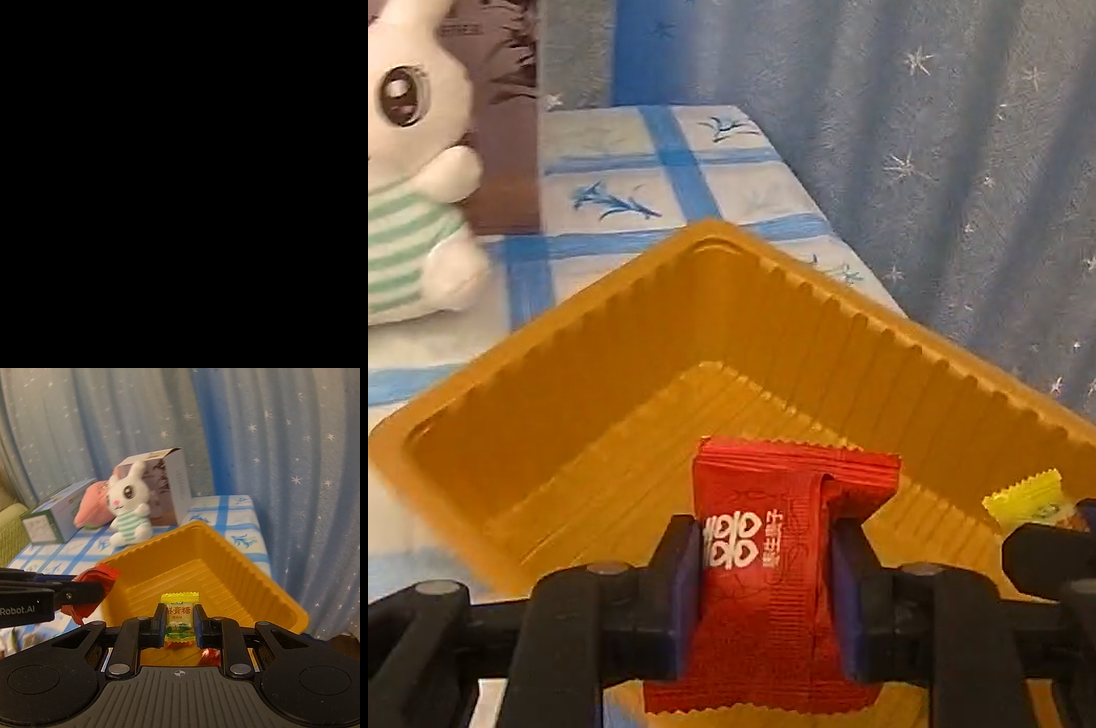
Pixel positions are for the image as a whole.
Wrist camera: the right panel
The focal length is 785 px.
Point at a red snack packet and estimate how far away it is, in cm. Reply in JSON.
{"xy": [779, 573], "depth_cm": 13.5}
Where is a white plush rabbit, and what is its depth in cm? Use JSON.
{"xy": [371, 154], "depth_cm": 34.0}
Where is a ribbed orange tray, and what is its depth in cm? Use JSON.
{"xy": [600, 374], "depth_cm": 34.9}
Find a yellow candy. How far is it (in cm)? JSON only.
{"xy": [1030, 500], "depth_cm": 20.4}
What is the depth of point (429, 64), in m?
0.345
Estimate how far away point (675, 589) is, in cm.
10.7
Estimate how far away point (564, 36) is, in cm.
60.4
